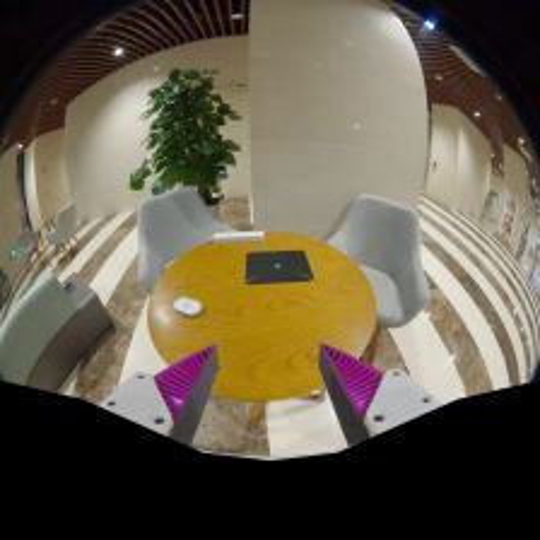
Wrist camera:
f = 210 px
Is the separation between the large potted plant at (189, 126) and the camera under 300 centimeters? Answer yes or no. Yes
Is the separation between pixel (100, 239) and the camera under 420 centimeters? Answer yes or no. Yes
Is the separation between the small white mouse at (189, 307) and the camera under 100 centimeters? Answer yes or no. Yes
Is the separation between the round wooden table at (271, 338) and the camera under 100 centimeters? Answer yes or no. Yes
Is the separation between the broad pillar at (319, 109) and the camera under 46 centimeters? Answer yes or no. No
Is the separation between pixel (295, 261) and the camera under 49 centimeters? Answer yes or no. No
